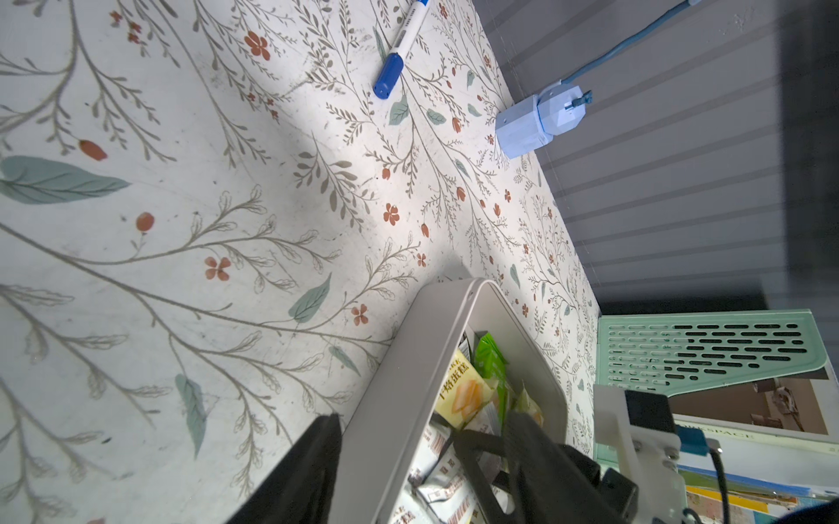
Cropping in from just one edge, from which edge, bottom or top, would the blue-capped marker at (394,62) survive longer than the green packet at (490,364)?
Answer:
Bottom
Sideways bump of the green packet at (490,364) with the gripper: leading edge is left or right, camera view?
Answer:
Right
